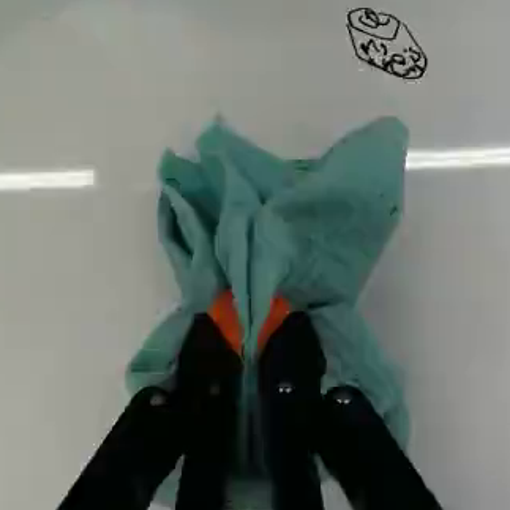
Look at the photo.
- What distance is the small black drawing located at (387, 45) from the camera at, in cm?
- 29.3 cm.
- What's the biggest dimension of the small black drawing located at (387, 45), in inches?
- 2.8 in.
